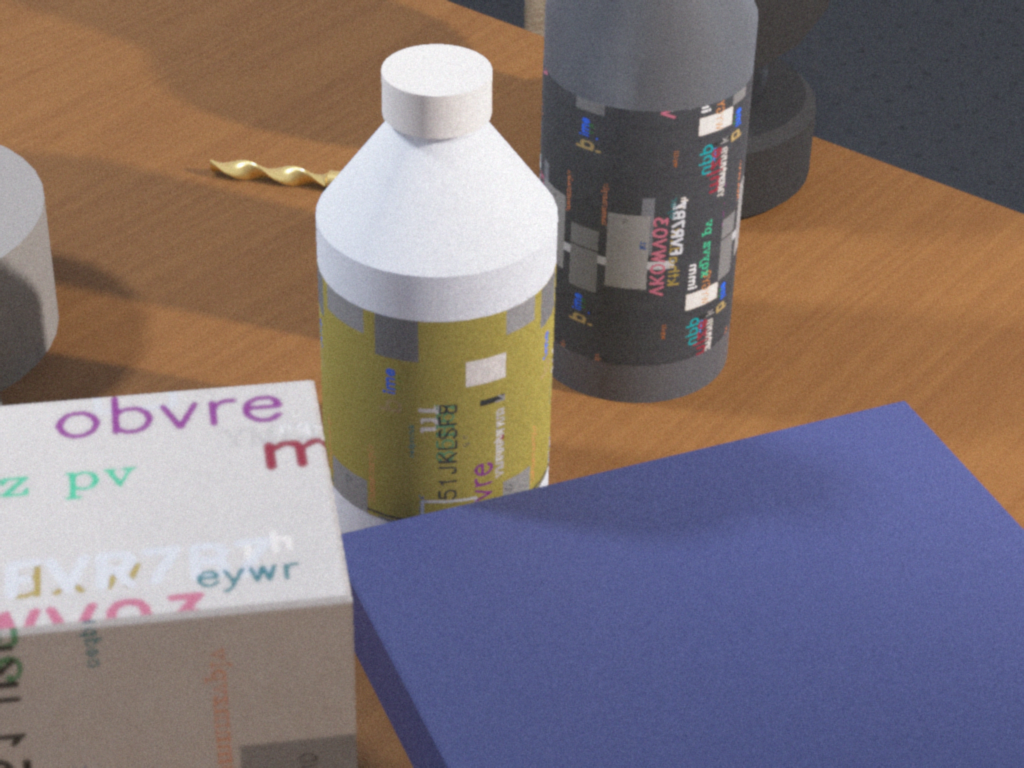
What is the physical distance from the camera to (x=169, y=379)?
2.418 feet

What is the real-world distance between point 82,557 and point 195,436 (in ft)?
0.106

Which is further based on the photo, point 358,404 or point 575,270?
point 575,270

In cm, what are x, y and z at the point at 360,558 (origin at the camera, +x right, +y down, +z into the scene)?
(-4.2, 4.9, 62.4)

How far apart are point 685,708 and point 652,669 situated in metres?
0.017

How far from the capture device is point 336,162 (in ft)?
2.808

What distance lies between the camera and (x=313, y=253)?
80.2 centimetres

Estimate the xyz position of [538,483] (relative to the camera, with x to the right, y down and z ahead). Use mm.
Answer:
(8, 30, 668)

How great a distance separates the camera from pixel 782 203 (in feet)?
2.747

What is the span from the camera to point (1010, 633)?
60.3cm

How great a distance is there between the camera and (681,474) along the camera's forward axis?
2.158 feet

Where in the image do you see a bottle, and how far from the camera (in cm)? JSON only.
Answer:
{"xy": [435, 302], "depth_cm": 60.7}

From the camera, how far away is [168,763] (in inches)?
12.91

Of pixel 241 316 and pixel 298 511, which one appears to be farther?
pixel 241 316

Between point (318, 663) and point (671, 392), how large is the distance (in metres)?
0.419

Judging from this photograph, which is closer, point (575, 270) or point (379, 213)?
point (379, 213)

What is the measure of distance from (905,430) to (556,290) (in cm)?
12.3

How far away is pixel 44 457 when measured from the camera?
0.341 metres
